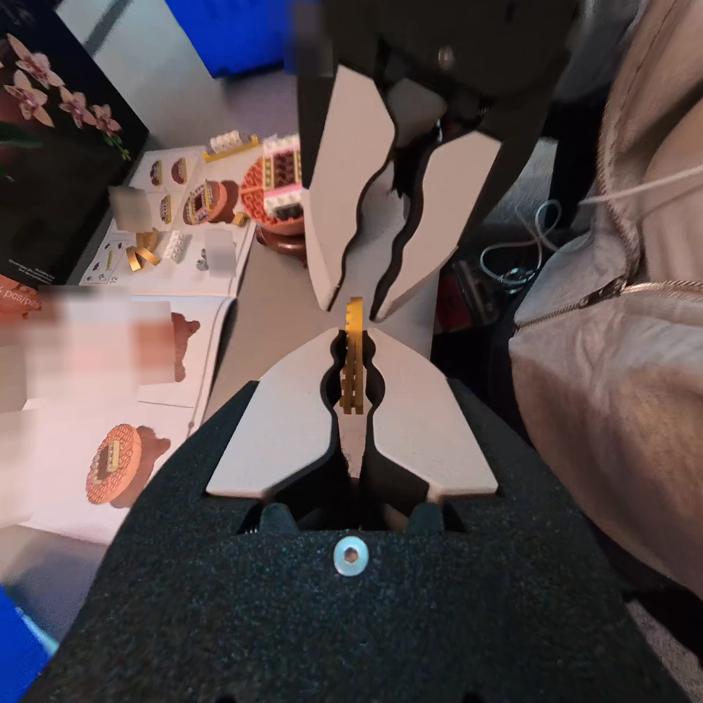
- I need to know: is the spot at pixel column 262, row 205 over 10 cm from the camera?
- Yes
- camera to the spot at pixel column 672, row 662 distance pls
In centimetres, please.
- 59.7 cm
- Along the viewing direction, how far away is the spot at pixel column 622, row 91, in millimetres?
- 150 mm
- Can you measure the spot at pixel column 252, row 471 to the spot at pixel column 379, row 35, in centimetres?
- 14.1 cm
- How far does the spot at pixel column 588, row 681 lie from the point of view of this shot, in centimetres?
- 3.7 cm
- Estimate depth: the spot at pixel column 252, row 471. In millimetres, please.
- 68 mm
